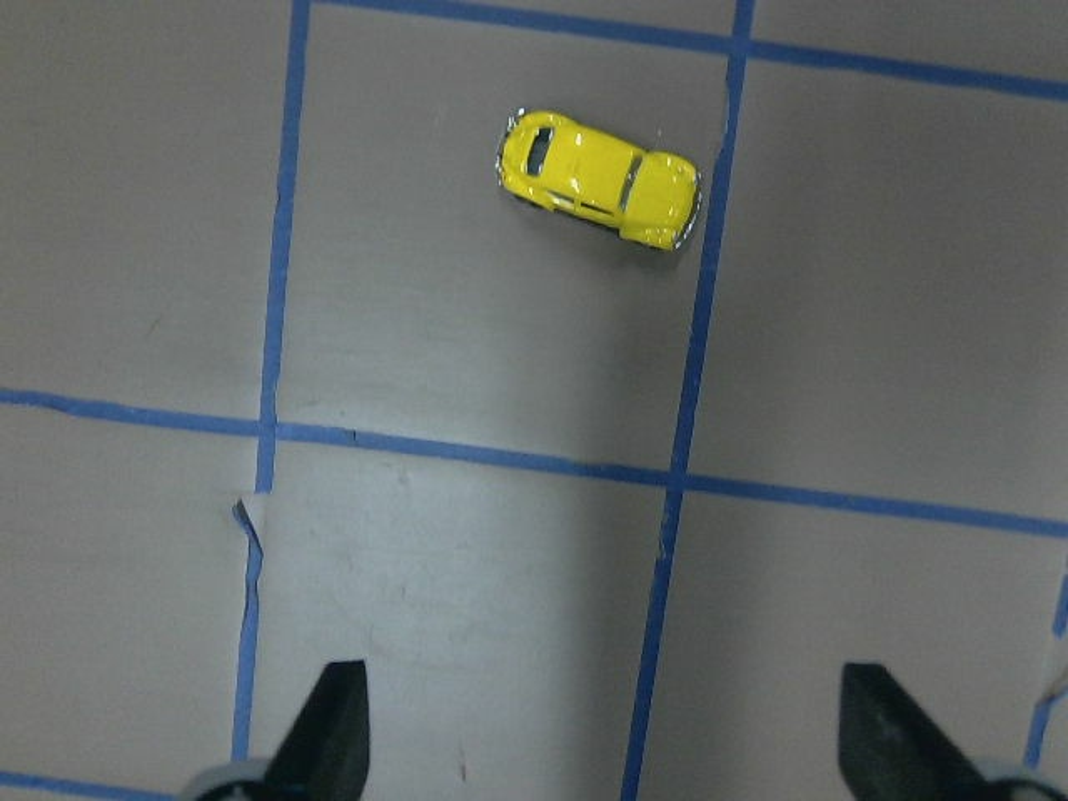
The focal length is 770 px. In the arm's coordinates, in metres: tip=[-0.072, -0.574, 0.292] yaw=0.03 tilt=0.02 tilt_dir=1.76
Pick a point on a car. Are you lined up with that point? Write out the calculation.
Car: pixel (561, 166)
Spot straight below the gripper: (565, 455)
Error right in the image ≈ 0.000 m
Error up in the image ≈ 0.158 m
Image right, in the arm's axes = (cos(yaw), sin(yaw)) = (cos(0.03), sin(0.03)) = (1.000, 0.030)
Image up, in the arm's axes = (-sin(yaw), cos(yaw)) = (-0.030, 1.000)
Move = error right × image right + error up × image up = 0.000 × (1.000, 0.030) + 0.158 × (-0.030, 1.000) = (-0.005, 0.158) m
Target = tip + move = (-0.072, -0.574) + (-0.005, 0.158) = (-0.077, -0.416) m
Length of the move = √((-0.005)² + 0.158²) = 0.158 m
Lined up (within 0.02 m)? 0.158 ≥ 0.02, so no
